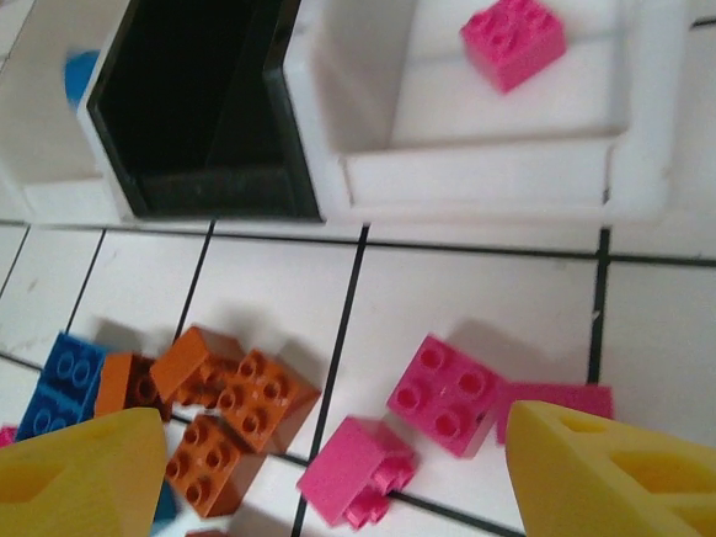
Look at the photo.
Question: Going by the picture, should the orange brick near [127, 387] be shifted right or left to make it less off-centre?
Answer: right

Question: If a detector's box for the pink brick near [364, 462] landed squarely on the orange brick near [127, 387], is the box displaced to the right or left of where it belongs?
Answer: left

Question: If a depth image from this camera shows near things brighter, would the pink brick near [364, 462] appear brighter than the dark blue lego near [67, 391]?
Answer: yes

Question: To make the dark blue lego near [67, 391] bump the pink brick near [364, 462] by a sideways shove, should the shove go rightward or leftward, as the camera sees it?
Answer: rightward

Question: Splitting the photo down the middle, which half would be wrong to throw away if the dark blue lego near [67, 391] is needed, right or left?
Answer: left

